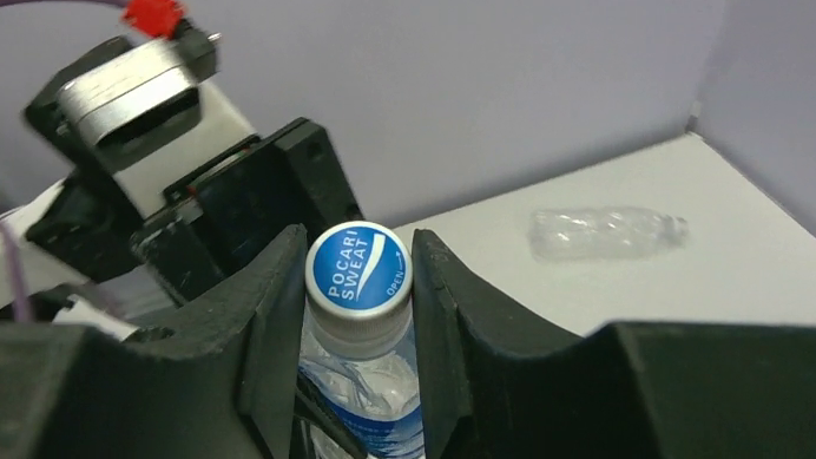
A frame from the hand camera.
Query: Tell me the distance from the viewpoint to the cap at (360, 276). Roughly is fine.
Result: Around 5 inches.
